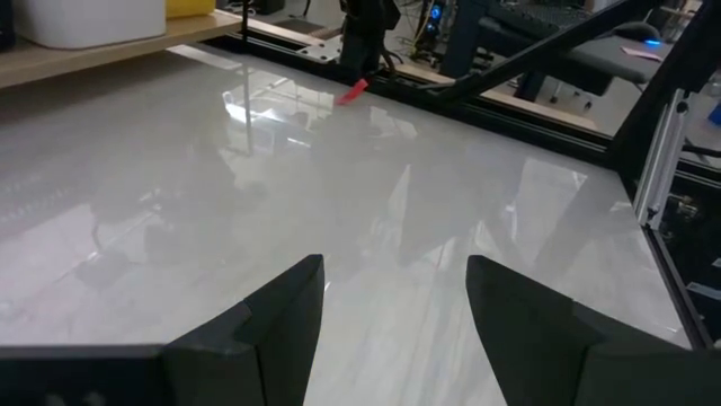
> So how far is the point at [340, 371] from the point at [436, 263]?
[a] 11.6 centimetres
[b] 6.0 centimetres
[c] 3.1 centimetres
[a]
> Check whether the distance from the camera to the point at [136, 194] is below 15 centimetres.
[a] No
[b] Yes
[a]
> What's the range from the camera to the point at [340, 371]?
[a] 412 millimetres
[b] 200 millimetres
[b]
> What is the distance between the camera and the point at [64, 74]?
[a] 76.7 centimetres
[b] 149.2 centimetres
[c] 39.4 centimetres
[c]
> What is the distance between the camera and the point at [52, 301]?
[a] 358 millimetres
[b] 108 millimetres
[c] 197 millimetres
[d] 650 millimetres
[c]
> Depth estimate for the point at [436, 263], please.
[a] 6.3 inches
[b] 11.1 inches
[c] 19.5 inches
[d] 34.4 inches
[b]
